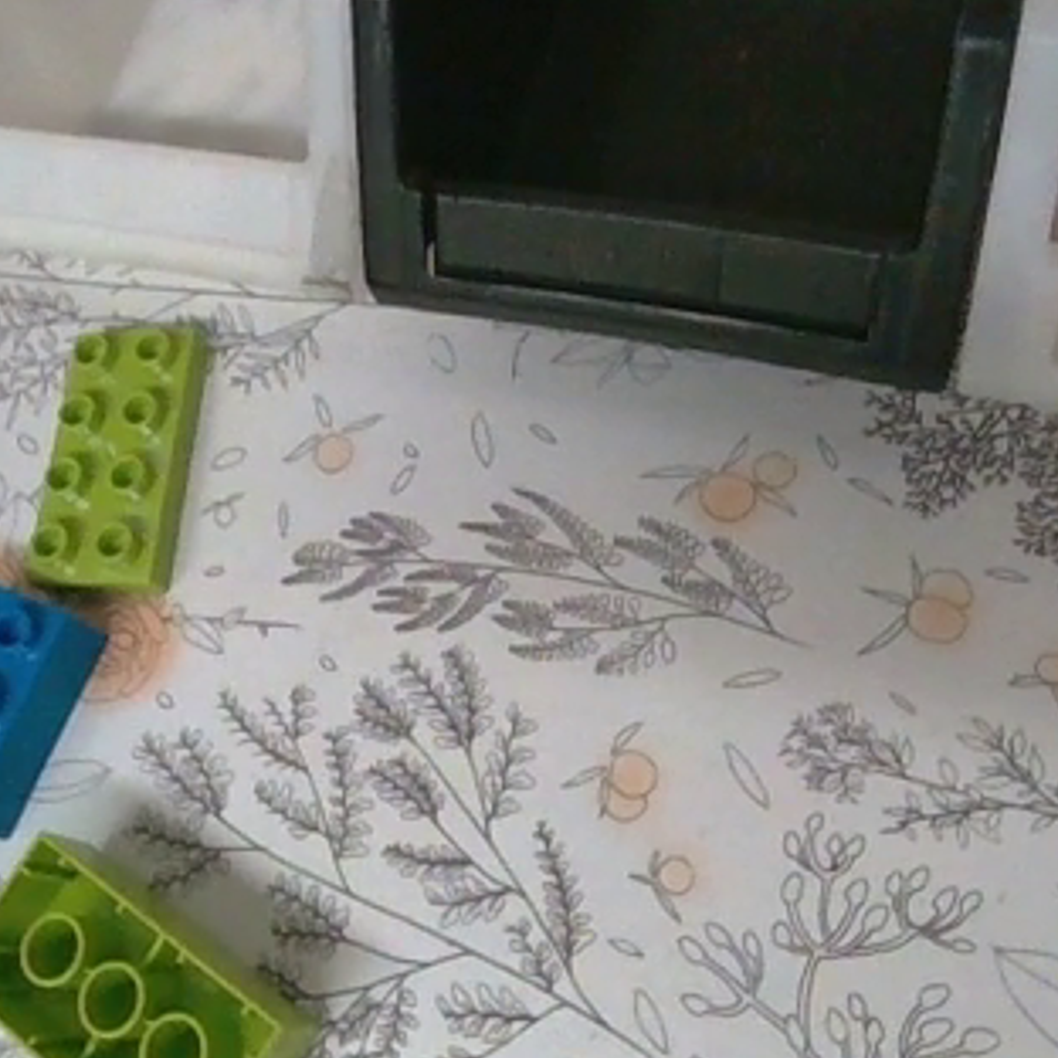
> If this image were displayed mirrored, would the eight-stud lime brick at (113, 506) show up on the right or left half?
[A] right
[B] left
A
> From which side should air be blown at the eight-stud lime brick at (113, 506) to move it toward the photo's middle, left or right?
[A] right
[B] left
B
